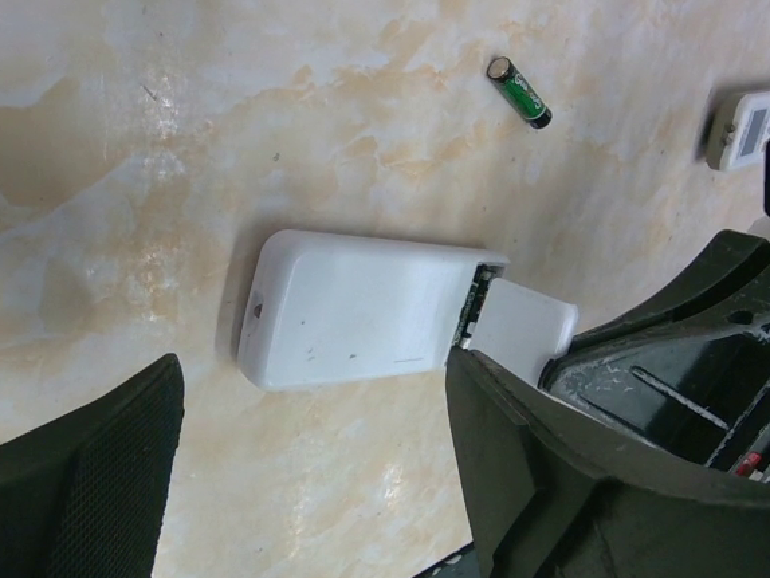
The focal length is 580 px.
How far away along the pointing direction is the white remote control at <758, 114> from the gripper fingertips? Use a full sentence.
Ignoring sideways offset, the white remote control at <758, 114> is ahead of the fingertips along the gripper's pointing direction by 25.0 cm.
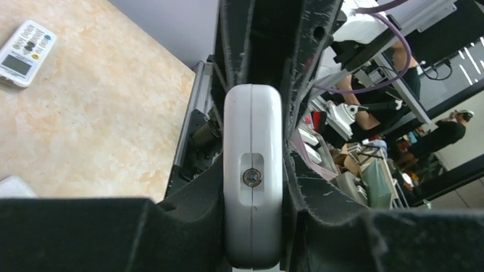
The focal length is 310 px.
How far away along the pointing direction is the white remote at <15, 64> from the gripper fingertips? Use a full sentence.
Ignoring sideways offset, the white remote at <15, 64> is ahead of the fingertips along the gripper's pointing direction by 23.6 cm.
